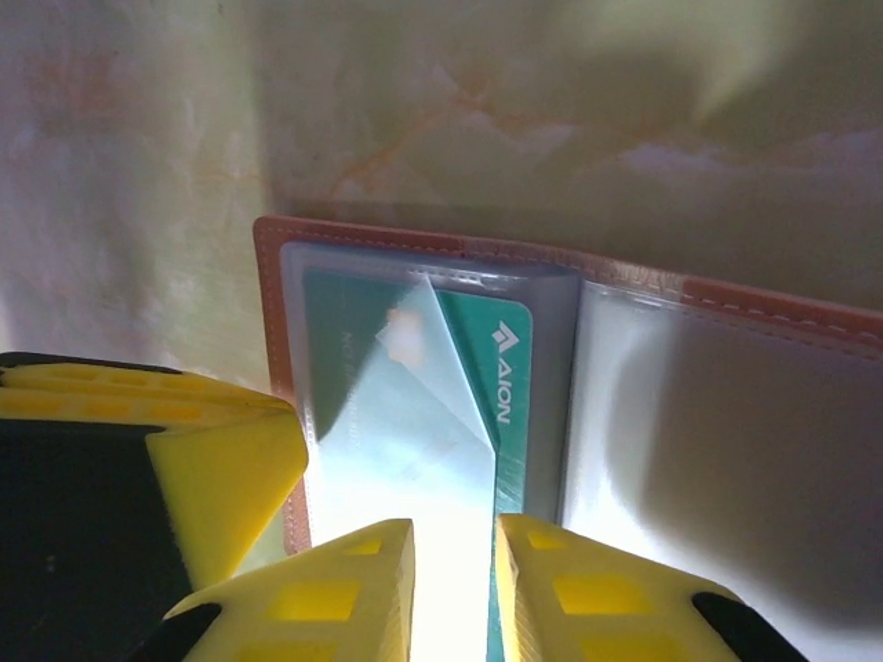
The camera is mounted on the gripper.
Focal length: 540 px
A crop window starts centred on the image; to bring it closer to the card holder at x=725, y=455, should it slide right or left? Right.
If the robot kept only the left half of the image, would the part of the card holder at x=725, y=455 still be visible? No.
